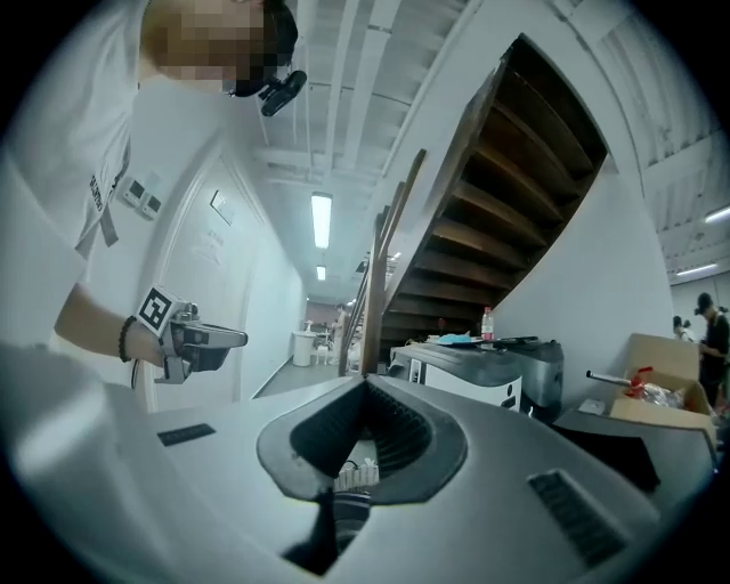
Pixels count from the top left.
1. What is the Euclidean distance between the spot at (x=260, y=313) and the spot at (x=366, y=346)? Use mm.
1307 mm.
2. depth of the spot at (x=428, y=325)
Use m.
1.822 m.
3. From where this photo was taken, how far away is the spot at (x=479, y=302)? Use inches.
63.1 in.
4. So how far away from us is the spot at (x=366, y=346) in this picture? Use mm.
1558 mm.
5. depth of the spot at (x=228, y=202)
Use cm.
91.7 cm.
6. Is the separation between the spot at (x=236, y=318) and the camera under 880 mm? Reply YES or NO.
NO.
